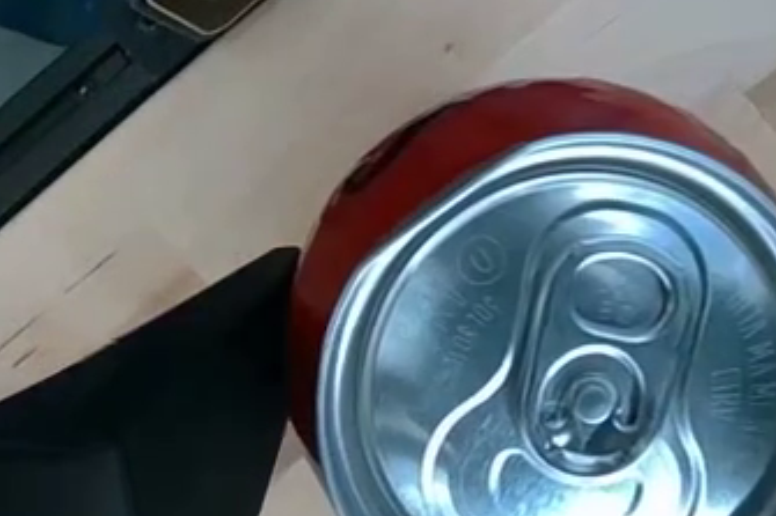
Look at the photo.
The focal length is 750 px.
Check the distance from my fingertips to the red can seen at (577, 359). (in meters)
0.033 meters
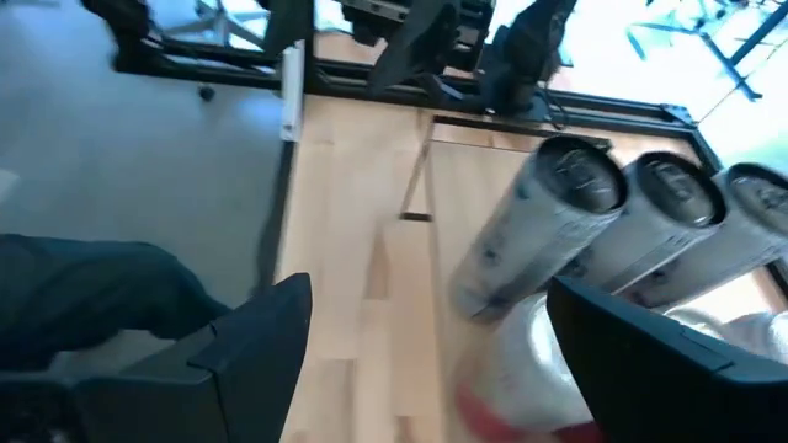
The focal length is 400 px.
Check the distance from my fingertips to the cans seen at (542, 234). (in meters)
0.127 meters
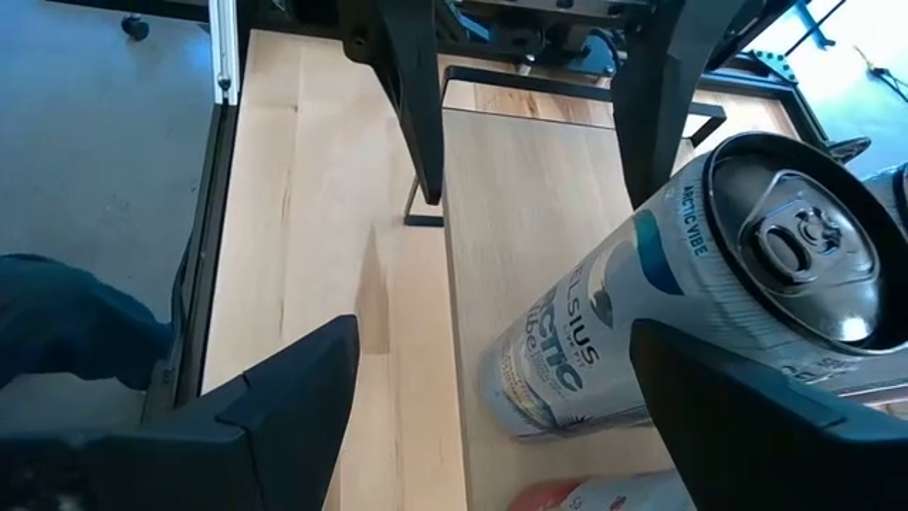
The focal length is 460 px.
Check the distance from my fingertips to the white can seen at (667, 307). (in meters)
0.037 meters
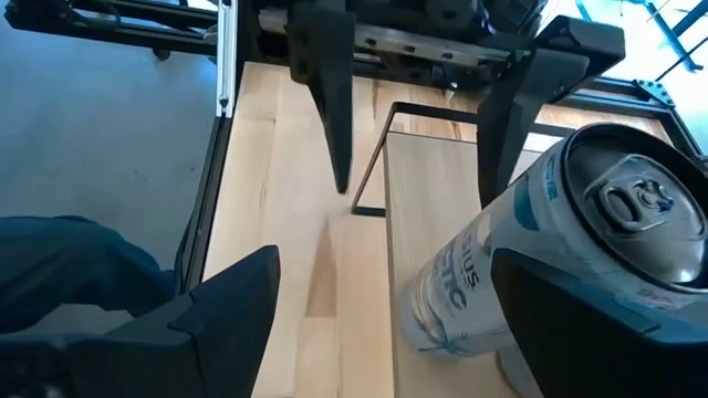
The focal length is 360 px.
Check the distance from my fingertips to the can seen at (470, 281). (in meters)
0.051 meters
